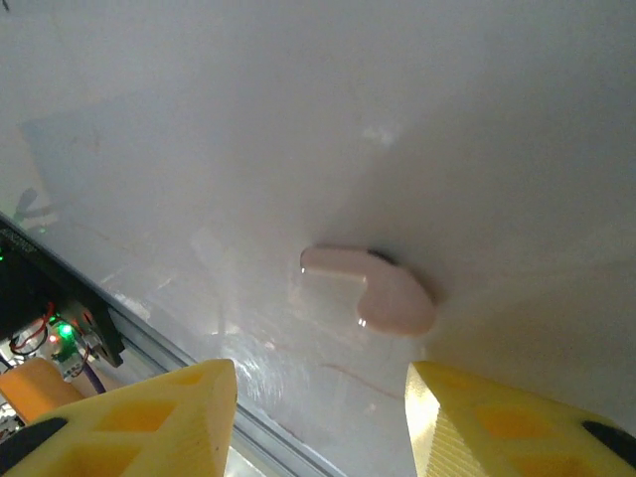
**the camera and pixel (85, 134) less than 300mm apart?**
yep

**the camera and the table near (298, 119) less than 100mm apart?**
yep

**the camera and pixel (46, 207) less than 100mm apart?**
nope

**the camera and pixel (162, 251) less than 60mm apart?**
nope

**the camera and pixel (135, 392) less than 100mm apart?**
yep

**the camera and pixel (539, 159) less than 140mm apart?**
yep

